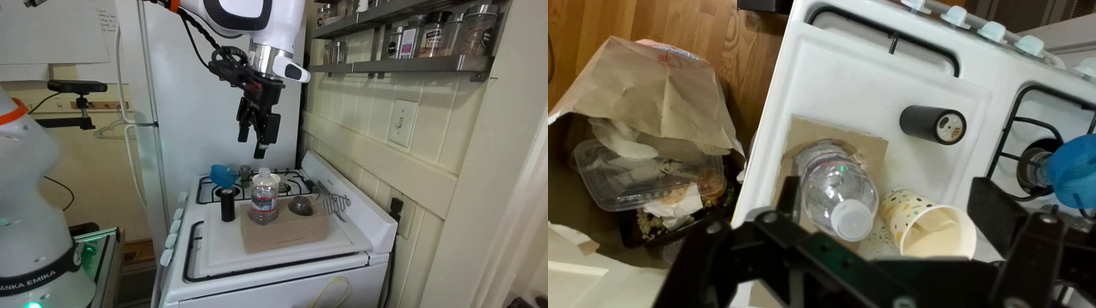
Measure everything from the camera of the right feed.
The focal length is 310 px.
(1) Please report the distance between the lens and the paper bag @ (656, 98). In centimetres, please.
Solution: 51.9
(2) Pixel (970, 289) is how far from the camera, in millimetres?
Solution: 84
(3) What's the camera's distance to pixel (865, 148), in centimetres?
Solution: 33.7
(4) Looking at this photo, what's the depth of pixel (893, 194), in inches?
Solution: 16.4
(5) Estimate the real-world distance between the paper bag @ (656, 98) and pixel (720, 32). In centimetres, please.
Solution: 85.6
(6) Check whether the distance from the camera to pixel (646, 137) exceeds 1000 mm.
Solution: no
